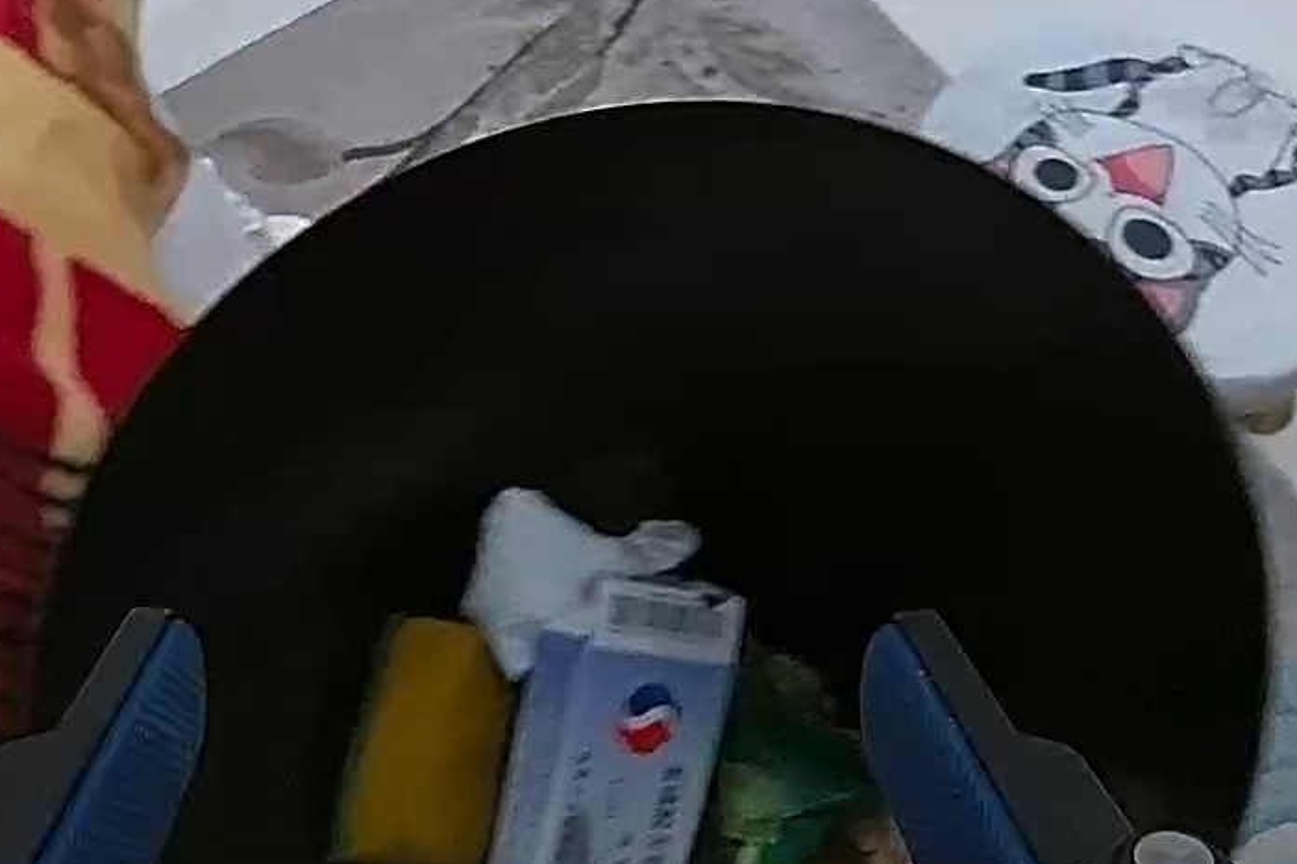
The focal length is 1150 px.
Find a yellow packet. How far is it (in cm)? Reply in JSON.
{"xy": [424, 746], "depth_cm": 27.4}
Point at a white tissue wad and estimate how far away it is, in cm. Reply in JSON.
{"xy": [544, 561], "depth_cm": 28.3}
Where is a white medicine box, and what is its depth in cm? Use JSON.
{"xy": [600, 811], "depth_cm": 26.1}
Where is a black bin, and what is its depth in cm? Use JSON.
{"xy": [1151, 430], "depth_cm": 16.6}
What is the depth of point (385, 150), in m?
1.01
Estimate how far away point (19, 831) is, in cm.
7.8
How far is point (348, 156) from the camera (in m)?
1.02
